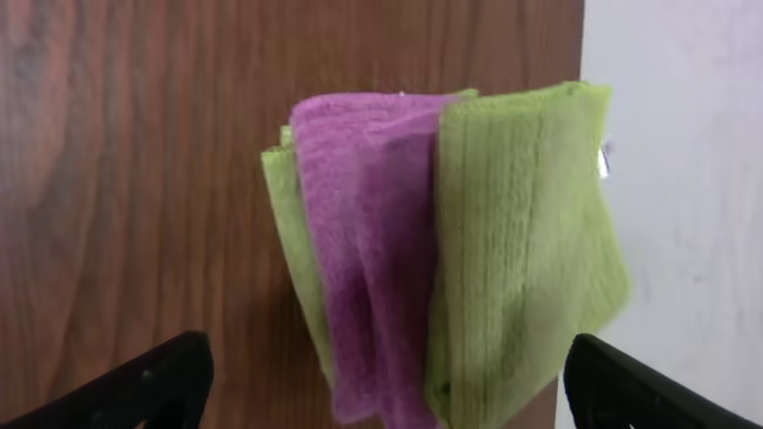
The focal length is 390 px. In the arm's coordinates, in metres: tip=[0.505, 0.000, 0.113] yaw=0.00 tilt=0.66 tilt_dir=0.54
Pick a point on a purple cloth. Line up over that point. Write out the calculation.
Purple cloth: at (371, 238)
Where the gripper would land: (250, 253)
Offset right in the image: about 0.033 m
Offset up in the image: about 0.015 m
Image right, in the arm's axes = (cos(yaw), sin(yaw)) = (cos(0.00), sin(0.00)) = (1.000, 0.000)
Image up, in the arm's axes = (-sin(yaw), cos(yaw)) = (0.000, 1.000)
Move = offset right * image right + offset up * image up = 0.033 * (1.000, 0.000) + 0.015 * (0.000, 1.000) = (0.033, 0.015) m
Target = tip + move = (0.505, 0.000) + (0.033, 0.015) = (0.538, 0.015) m
Length of the move = sqrt(0.033^2 + 0.015^2) = 0.036 m
Already lined up (within 0.02 m)? 0.036 >= 0.02, so no
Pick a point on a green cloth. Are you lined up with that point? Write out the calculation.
Green cloth: at (523, 238)
Where the gripper would land: (250, 253)
Offset right in the image: about 0.079 m
Offset up in the image: about 0.017 m
Image right, in the arm's axes = (cos(yaw), sin(yaw)) = (cos(0.00), sin(0.00)) = (1.000, 0.000)
Image up, in the arm's axes = (-sin(yaw), cos(yaw)) = (0.000, 1.000)
Move = offset right * image right + offset up * image up = 0.079 * (1.000, 0.000) + 0.017 * (0.000, 1.000) = (0.079, 0.017) m
Target = tip + move = (0.505, 0.000) + (0.079, 0.017) = (0.584, 0.017) m
Length of the move = sqrt(0.079^2 + 0.017^2) = 0.081 m
Lined up (within 0.02 m)? 0.081 >= 0.02, so no
